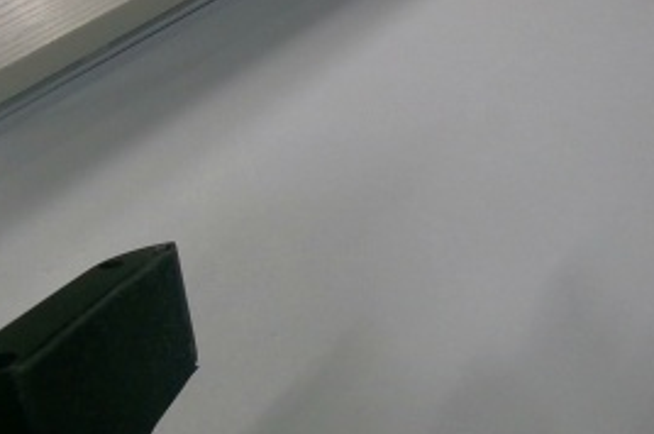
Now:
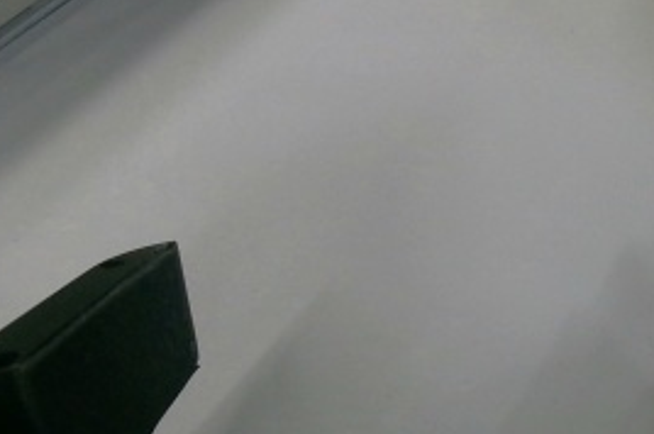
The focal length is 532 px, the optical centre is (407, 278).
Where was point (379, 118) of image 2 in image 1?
[392, 188]
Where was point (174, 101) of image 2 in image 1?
[206, 156]
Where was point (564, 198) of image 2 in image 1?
[553, 272]
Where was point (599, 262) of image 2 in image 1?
[581, 330]
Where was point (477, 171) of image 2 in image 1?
[477, 242]
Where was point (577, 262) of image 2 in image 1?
[562, 329]
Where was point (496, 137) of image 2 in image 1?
[495, 214]
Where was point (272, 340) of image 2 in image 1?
[285, 381]
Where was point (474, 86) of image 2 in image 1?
[478, 167]
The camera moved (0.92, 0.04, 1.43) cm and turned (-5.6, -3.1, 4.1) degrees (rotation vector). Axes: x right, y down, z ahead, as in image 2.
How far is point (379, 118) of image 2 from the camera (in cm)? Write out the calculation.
Match in image 1: (392, 188)
Lens distortion: small
Without the rotation = (392, 188) rotated by (5.6, 3.1, -4.1) degrees = (412, 134)
Parallax in x = 412 - 379 = 33 px
Pixels from centre = 412 - 407 = 5 px
Depth = (focal length · move right - pixels from centre · move ahead) / parallax = (532 · 0.92 - 5 · 1.43) / 33 = (489.44 - 7.15) / 33 = 482.29 / 33 = 14.6 cm
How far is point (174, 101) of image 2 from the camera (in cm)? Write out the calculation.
Match in image 1: (206, 156)
Lens distortion: small
Without the rotation = (206, 156) rotated by (5.6, 3.1, -4.1) degrees = (223, 117)
Parallax in x = 223 - 174 = 49 px
Pixels from centre = 223 - 407 = -184 px
Depth = (focal length · move right - pixels from centre · move ahead) / parallax = (532 · 0.92 - (-184) · 1.43) / 49 = (489.44 - (-263.12)) / 49 = 752.56 / 49 = 15.4 cm
